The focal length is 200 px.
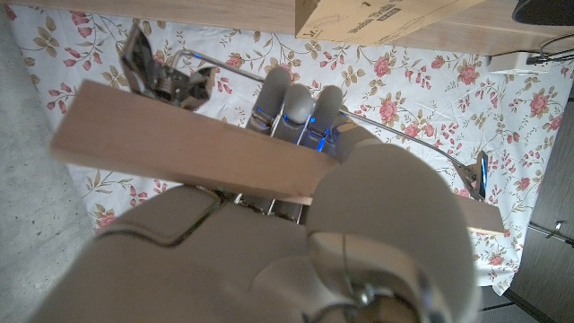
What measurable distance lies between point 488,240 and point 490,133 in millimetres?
411

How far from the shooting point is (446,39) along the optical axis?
49.1cm

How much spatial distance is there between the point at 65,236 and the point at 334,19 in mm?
880

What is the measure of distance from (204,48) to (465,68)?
755mm

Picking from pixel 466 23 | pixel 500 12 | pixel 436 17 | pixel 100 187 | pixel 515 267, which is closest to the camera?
pixel 436 17

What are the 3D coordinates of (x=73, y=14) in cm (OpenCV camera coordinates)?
(-45.1, -30.1, 42.7)

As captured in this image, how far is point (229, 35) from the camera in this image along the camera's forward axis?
48.6 cm

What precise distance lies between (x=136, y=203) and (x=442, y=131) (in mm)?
955

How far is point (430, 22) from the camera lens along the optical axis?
0.790 ft

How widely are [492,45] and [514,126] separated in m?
0.340

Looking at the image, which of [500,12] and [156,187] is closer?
[500,12]

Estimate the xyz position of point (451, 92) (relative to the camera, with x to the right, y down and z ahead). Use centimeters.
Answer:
(52.1, -21.2, 61.8)

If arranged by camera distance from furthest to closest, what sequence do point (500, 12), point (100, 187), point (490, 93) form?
1. point (490, 93)
2. point (100, 187)
3. point (500, 12)

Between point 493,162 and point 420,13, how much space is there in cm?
77.8

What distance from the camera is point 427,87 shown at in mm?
601

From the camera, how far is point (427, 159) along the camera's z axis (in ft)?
2.170

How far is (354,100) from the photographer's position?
1.894 feet

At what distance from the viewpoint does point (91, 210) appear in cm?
54.3

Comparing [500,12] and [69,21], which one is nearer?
[500,12]

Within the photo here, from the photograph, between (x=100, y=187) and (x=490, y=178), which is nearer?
(x=100, y=187)

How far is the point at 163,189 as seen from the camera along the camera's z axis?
1.834 feet

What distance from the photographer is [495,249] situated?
80.4 centimetres

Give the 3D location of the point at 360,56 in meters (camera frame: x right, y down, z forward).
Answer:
(0.212, -0.282, 0.548)
